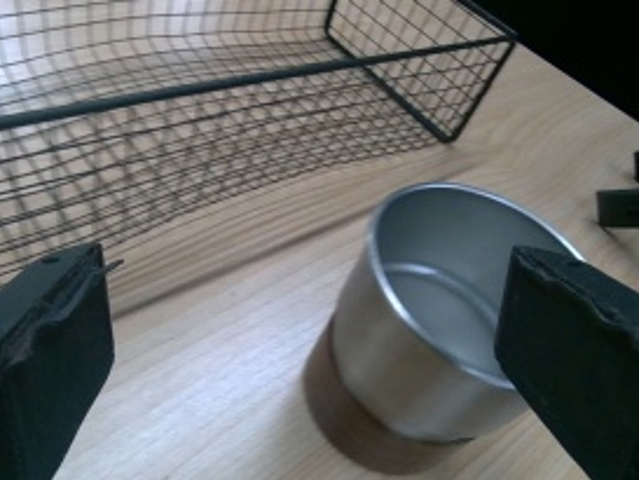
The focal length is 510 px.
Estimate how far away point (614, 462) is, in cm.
7.4
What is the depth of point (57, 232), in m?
0.23
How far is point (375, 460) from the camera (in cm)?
18.5
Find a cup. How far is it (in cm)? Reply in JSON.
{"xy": [410, 392], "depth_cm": 14.7}
